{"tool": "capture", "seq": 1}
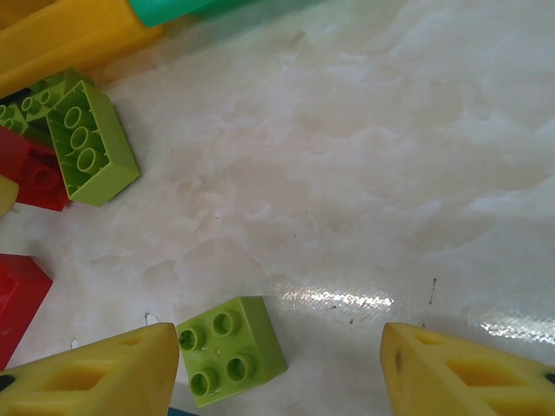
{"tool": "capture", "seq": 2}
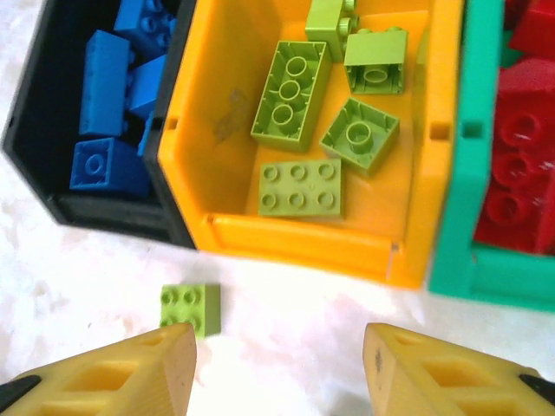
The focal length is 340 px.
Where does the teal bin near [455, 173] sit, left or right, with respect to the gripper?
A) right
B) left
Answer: A
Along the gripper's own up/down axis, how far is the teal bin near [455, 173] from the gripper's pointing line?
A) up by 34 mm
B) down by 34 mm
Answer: A
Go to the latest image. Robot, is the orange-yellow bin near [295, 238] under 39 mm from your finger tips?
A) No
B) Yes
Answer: A
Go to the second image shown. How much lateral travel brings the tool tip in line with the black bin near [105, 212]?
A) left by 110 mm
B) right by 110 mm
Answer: A
